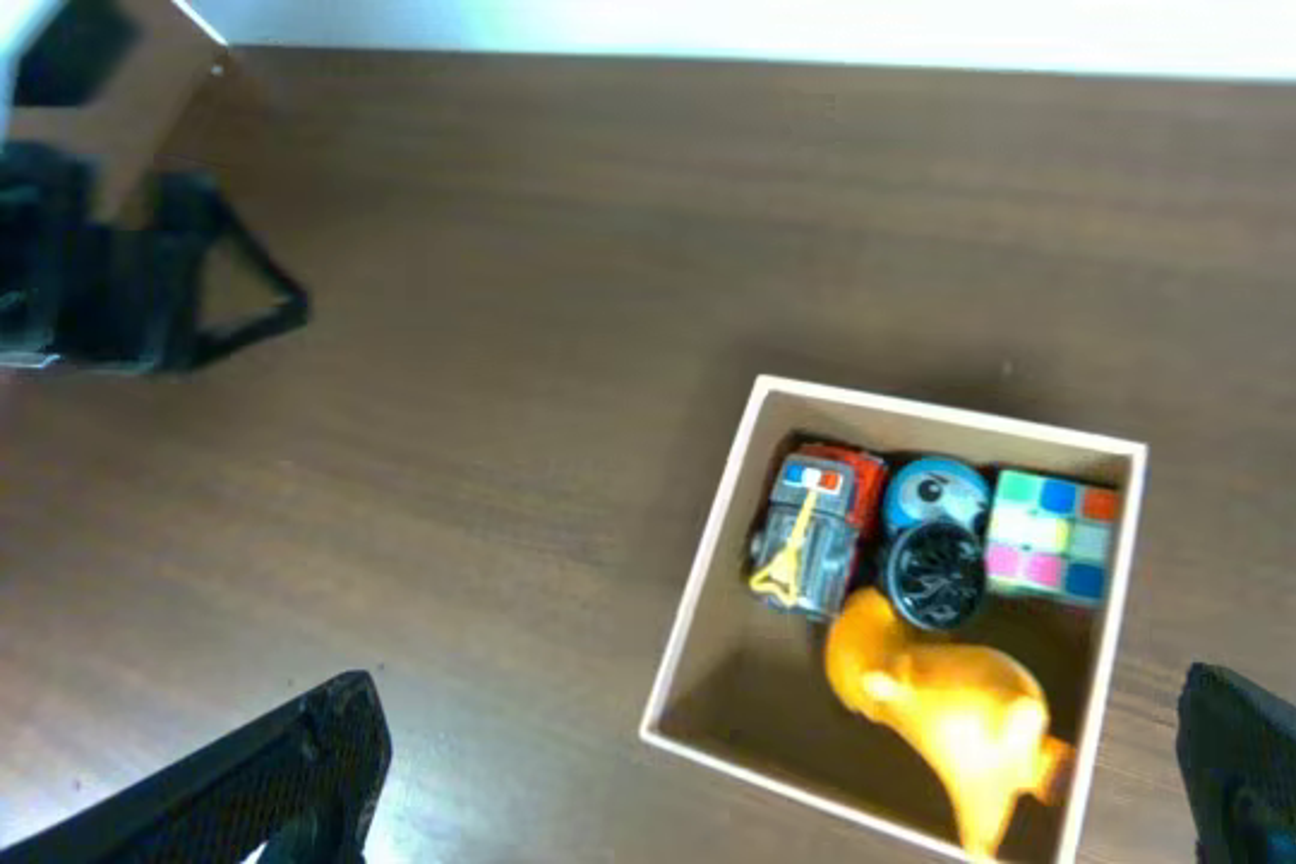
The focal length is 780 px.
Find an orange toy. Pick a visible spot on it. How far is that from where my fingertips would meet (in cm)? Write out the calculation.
Where the fingertips would meet: at (759, 715), depth ~ 9.5 cm
Orange toy: at (946, 692), depth ~ 32.7 cm
Ahead = object depth - fingertip depth = 32.7 - 9.5 = 23.2 cm
Right of the fingertips ~ 7.8 cm
Down from the fingertips ~ 7.6 cm
Total distance = sqrt(ahead**2 + right**2 + down**2) = sqrt(23.2**2 + 7.8**2 + 7.6**2) = 25.6 cm
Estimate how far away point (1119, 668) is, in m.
0.402
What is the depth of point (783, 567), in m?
0.389
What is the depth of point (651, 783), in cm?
44.4
